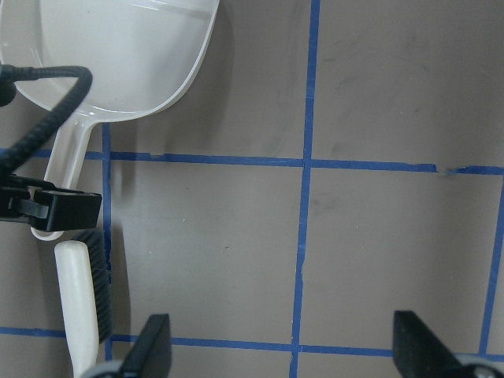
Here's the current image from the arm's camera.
I need the approach-axis distance from the fingertips to the white brush handle at (x=72, y=256). [cm] Tell me briefly. -> The white brush handle at (x=72, y=256) is 24.5 centimetres ahead.
Q: lateral offset of the white brush handle at (x=72, y=256) from the end effector's fingertips. [cm] Tell me briefly. -> 21.5 centimetres to the left.
